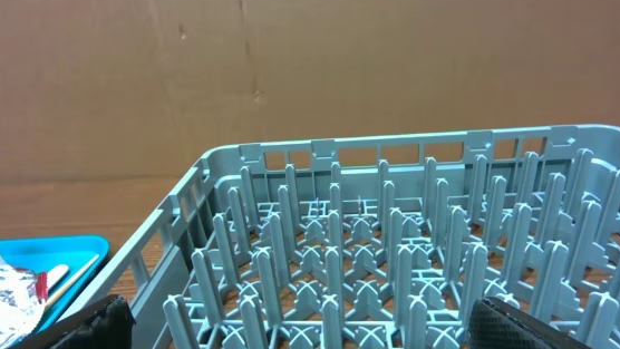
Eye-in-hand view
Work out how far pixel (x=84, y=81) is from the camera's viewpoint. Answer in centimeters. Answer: Estimated at 59.8 cm.
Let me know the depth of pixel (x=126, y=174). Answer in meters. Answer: It's roughly 0.670 m from the lens.
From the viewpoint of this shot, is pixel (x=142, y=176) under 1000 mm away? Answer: yes
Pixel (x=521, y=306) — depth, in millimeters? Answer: It's 326 mm away.
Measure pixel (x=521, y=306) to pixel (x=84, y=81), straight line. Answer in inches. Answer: About 27.2 in apart.
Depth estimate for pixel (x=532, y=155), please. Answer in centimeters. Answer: Estimated at 42.7 cm.
